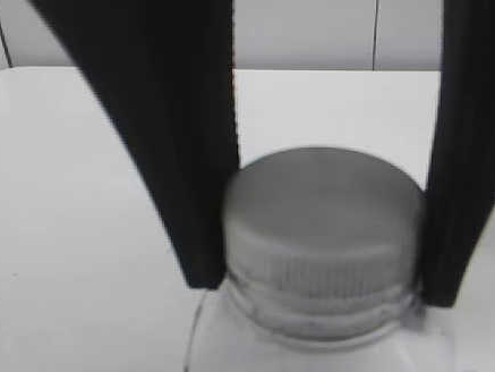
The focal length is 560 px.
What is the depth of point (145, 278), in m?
0.292
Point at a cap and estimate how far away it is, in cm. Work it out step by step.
Position in the image: (323, 220)
Edges: (225, 242), (417, 242)
Span in the image = 417 - 225 = 192 px
True span ~ 3.1 cm
Depth = focal length * true span / span in the image = 560 * 3.1 / 192 = 9.0 cm
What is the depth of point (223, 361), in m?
0.101
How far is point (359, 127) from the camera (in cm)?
46.0
